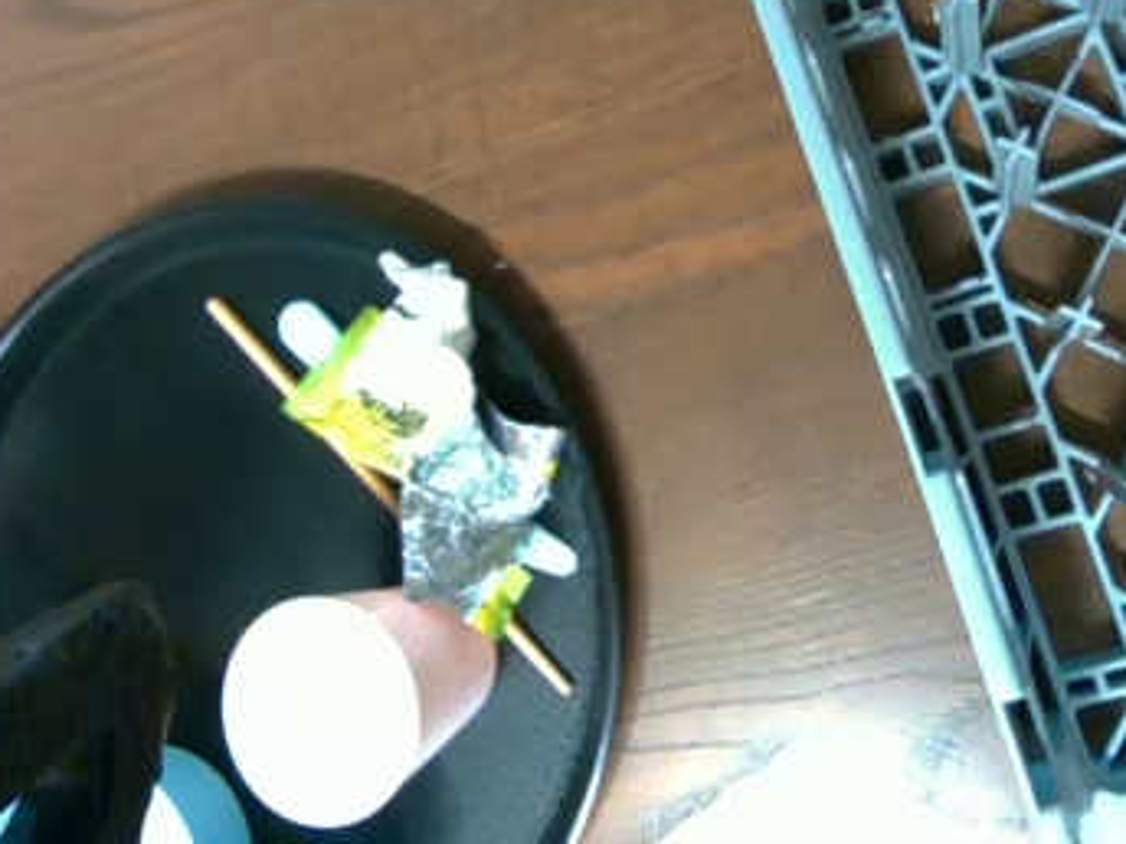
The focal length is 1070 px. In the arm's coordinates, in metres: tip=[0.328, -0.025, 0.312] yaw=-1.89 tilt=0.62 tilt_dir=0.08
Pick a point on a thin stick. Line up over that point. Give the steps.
Thin stick: pixel (240, 332)
Where the gripper would land: (918, 499)
Offset right in the picture ≈ -0.308 m
Offset up in the picture ≈ 0.060 m
Picture right, in the arm's axes = (cos(yaw), sin(yaw)) = (cos(-1.89), sin(-1.89)) = (-0.314, -0.949)
Picture up, in the arm's axes = (-sin(yaw), cos(yaw)) = (0.949, -0.314)
Move = offset right × picture right + offset up × picture up = -0.308 × (-0.314, -0.949) + 0.060 × (0.949, -0.314) = (0.154, 0.273) m
Target = tip + move = (0.328, -0.025) + (0.154, 0.273) = (0.482, 0.248) m
Distance to move = √(0.154² + 0.273²) = 0.313 m
Lined up already (within 0.02 m)? 0.313 ≥ 0.02, so no
